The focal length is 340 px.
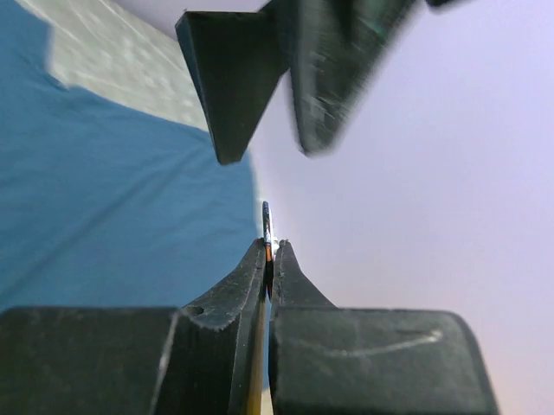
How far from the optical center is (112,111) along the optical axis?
494 mm

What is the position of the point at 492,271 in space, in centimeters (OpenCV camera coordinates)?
(33.0, 10.5, 53.4)

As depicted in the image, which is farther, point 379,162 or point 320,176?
point 320,176

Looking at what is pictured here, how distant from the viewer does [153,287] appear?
439 millimetres

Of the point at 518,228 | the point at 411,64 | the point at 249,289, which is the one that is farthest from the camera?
the point at 411,64

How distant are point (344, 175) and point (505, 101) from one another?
29.6 cm

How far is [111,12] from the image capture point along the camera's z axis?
1.883 ft

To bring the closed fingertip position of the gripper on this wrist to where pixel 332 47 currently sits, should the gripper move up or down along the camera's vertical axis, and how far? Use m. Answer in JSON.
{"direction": "up", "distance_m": 0.071}

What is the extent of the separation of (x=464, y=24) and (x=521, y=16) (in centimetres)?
8.2

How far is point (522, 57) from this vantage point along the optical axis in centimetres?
53.2

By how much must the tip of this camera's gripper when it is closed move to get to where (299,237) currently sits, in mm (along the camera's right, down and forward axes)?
(40, 49, 581)

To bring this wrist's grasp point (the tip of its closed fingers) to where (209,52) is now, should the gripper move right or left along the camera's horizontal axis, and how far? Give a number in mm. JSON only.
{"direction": "left", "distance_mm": 31}

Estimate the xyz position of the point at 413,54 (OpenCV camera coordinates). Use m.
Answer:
(0.241, -0.283, 0.629)

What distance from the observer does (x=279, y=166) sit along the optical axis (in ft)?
2.543

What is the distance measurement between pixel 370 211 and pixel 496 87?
11.43 inches

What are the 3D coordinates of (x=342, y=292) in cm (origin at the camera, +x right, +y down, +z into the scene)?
(11.5, 17.1, 66.6)

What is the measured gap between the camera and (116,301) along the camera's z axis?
0.391 meters

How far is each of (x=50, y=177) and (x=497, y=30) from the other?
688 mm

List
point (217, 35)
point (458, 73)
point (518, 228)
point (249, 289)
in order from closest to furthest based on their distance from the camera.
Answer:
1. point (249, 289)
2. point (217, 35)
3. point (518, 228)
4. point (458, 73)

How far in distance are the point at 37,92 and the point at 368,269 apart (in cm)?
57.5

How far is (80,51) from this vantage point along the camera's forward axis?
0.489 meters

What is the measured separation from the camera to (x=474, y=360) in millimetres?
31

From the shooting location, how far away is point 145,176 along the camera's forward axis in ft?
1.631

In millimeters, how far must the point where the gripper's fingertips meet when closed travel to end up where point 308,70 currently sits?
75

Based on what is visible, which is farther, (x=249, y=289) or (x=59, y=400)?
(x=249, y=289)

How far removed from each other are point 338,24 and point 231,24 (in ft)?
0.269

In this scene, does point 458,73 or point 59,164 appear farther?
point 458,73
